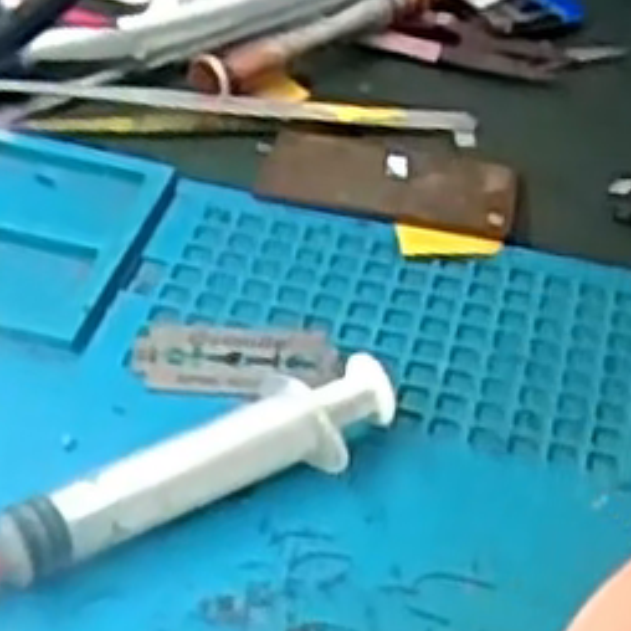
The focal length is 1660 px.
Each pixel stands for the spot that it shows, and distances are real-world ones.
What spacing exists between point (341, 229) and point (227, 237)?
0.085 ft

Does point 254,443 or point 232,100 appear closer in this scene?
point 254,443

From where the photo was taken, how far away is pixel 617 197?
0.397 metres

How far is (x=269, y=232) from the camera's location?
0.377 m

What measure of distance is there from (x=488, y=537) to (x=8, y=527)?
0.087m

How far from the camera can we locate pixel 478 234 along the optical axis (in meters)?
0.378

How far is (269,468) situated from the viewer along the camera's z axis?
307mm

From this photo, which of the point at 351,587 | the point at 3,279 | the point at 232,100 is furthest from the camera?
the point at 232,100

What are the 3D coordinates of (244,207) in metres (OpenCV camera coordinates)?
(-0.016, -0.025, 0.382)

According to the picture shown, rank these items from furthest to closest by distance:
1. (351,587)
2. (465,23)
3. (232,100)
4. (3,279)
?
(465,23)
(232,100)
(3,279)
(351,587)

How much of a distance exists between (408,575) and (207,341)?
7.3 cm

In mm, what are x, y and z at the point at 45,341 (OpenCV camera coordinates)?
(-54, 5, 336)

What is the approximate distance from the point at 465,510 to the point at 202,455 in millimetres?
50

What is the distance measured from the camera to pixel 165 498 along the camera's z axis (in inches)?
11.69

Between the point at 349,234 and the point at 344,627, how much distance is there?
0.115m

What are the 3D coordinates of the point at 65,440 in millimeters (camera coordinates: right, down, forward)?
(-47, 24, 316)

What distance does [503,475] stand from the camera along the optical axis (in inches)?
12.57

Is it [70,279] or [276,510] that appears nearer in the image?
[276,510]

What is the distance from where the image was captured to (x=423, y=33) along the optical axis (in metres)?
0.453

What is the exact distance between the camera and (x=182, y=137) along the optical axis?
0.410 metres

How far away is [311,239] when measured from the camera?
0.375 metres

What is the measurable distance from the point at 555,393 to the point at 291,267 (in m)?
0.067
